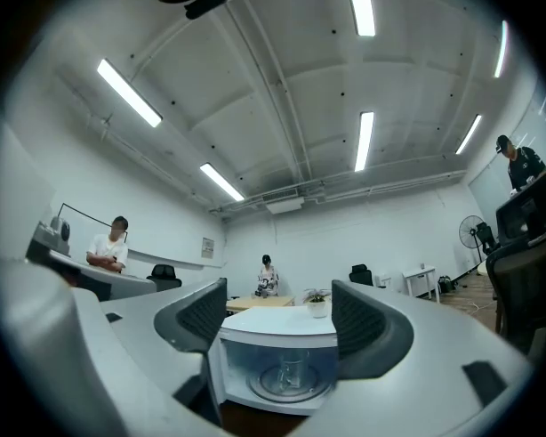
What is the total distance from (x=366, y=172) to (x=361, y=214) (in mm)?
1370

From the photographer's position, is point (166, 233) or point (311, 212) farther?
point (311, 212)

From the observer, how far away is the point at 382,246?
8.596 feet

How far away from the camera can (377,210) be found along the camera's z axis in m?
2.956

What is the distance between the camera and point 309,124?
2.230 metres

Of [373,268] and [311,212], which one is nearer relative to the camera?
[373,268]

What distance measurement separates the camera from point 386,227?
2.722 meters

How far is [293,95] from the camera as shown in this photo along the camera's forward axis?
1750 mm

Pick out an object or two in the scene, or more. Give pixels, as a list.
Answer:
- cup [293,369]

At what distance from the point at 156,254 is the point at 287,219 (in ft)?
11.023

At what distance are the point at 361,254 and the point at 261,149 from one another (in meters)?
3.299

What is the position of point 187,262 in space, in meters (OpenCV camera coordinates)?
(-2.124, 1.076, 2.945)

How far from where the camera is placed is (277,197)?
10.808 ft

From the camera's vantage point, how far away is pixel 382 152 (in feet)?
8.957

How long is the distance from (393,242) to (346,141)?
8.640 feet

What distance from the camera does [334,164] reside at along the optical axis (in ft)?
10.395

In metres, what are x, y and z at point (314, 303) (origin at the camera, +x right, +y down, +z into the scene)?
(0.111, 0.233, 0.321)

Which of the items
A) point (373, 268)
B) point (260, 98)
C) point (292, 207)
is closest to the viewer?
point (260, 98)
